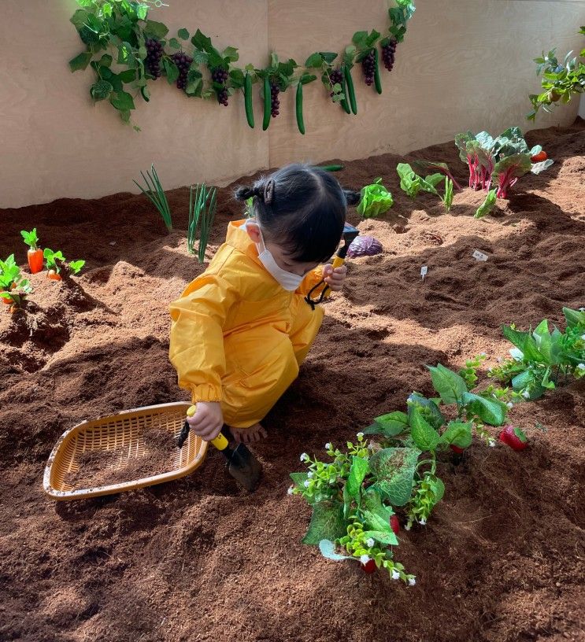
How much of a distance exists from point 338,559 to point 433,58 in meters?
5.13

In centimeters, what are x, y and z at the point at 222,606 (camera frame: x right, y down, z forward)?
(-17, 70, 129)

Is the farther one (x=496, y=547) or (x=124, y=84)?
(x=124, y=84)

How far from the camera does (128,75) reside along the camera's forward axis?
139 inches

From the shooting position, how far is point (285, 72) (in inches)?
165

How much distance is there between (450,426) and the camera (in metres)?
1.42

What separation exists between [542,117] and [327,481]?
245 inches

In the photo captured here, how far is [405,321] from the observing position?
2562mm

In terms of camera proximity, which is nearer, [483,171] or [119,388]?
[119,388]

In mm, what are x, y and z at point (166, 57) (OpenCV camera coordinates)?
(-875, -1829, 3670)

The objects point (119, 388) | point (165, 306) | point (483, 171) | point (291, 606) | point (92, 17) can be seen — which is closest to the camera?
point (291, 606)

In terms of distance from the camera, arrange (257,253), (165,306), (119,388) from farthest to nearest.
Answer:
(165,306) → (119,388) → (257,253)

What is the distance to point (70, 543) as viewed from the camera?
149 centimetres

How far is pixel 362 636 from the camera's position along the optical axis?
1.19 meters

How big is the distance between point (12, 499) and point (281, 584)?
0.90 m

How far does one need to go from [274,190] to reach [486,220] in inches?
101

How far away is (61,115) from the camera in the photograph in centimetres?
354

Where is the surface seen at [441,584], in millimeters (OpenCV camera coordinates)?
(359, 636, 1275)

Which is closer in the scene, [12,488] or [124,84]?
[12,488]

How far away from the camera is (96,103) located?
3.62 meters

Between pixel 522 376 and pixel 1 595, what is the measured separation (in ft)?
5.48

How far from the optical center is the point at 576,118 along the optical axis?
646cm

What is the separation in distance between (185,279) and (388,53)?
3.16 meters
